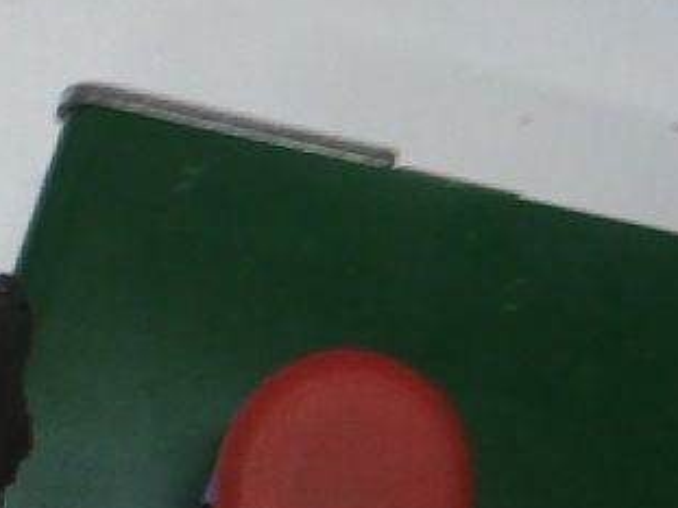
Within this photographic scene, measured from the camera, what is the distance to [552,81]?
348mm

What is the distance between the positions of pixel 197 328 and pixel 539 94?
16.1 cm

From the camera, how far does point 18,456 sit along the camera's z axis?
11.4 cm

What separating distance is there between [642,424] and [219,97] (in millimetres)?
155

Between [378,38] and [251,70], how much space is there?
44 millimetres

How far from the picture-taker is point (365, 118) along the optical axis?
1.081 feet

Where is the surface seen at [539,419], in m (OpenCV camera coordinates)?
(0.044, 0.036, 0.242)

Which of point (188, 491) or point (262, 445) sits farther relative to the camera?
point (188, 491)

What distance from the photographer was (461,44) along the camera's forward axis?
1.136ft

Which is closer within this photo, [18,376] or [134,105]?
[18,376]

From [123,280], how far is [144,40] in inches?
4.57

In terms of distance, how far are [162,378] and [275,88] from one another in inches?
4.90

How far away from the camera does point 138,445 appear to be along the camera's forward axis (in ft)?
0.740

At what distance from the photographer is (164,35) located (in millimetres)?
327

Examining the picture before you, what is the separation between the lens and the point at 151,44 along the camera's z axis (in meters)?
0.326

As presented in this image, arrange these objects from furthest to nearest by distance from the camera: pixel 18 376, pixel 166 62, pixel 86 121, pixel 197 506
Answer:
1. pixel 166 62
2. pixel 86 121
3. pixel 197 506
4. pixel 18 376

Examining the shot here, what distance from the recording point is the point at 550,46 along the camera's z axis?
0.352 m

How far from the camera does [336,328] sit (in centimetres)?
24.0

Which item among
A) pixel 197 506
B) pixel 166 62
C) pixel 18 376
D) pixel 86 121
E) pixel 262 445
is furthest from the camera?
pixel 166 62

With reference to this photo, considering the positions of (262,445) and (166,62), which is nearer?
(262,445)

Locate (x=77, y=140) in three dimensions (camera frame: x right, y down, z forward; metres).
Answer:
(-0.059, -0.026, 0.243)

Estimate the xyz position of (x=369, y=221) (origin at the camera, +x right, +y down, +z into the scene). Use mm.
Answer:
(7, -8, 248)
